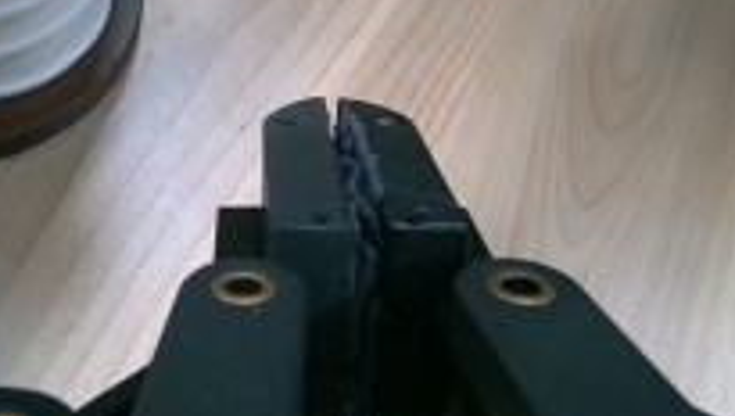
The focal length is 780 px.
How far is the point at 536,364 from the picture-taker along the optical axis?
6.6cm

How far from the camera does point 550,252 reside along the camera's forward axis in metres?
0.226

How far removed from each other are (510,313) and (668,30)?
23.8 centimetres

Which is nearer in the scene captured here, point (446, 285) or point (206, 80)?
point (446, 285)

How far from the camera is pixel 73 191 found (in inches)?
7.45

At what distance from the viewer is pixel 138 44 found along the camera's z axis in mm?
214

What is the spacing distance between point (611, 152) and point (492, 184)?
0.143 ft

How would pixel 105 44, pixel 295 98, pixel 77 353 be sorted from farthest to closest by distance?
pixel 295 98
pixel 105 44
pixel 77 353

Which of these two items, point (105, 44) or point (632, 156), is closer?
point (105, 44)

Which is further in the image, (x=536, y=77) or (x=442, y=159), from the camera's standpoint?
(x=536, y=77)

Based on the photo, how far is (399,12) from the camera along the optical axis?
24.9 centimetres

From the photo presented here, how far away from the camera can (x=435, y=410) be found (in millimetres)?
88

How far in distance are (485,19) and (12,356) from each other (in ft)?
0.578

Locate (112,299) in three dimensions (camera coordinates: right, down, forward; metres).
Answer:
(-0.061, 0.022, 0.181)

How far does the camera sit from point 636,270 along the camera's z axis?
0.232m

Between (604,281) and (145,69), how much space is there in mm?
140

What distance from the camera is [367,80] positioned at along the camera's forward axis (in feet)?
0.766

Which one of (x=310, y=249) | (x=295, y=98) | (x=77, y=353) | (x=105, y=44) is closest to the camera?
(x=310, y=249)

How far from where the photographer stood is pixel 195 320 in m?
0.069

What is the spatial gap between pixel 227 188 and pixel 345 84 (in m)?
0.051

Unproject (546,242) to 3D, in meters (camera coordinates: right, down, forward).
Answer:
(0.048, 0.009, 0.227)

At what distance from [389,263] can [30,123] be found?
5.29 inches

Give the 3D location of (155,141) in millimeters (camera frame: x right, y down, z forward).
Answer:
(-57, -18, 202)
